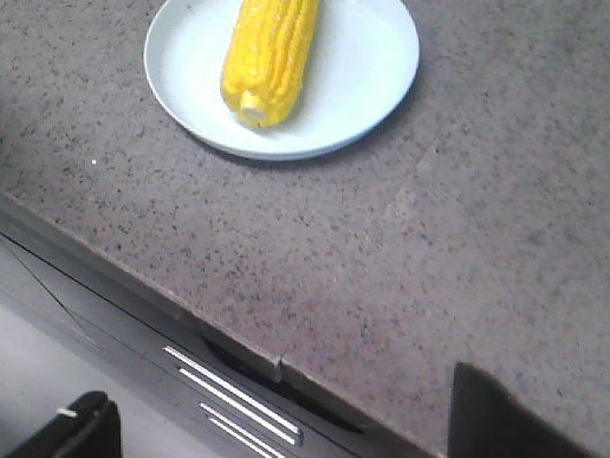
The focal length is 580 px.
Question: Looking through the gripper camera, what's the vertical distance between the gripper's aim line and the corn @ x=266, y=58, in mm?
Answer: A correction of 67 mm up.

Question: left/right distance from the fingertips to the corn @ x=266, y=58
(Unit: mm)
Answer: My estimate is 12 mm to the left.

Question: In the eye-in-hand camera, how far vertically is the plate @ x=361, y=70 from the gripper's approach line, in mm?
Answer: Around 58 mm up, I think.

